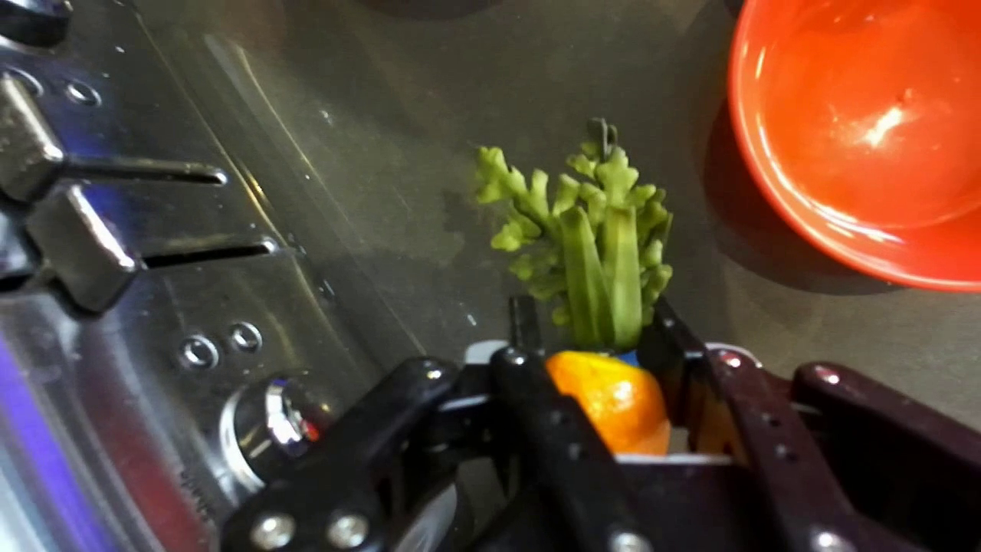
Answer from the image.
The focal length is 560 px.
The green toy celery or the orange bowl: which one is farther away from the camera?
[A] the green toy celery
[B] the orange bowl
B
